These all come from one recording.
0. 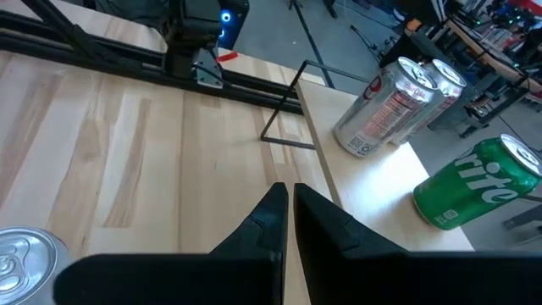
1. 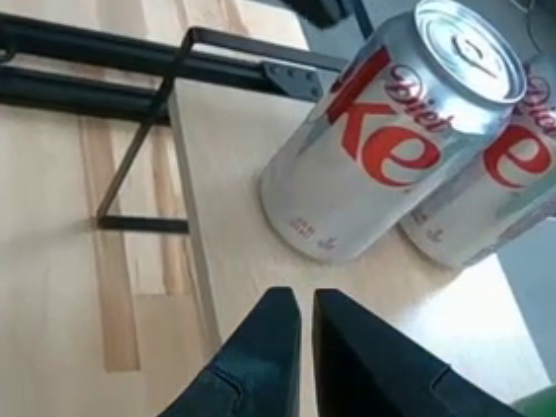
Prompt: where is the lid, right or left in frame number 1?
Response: right

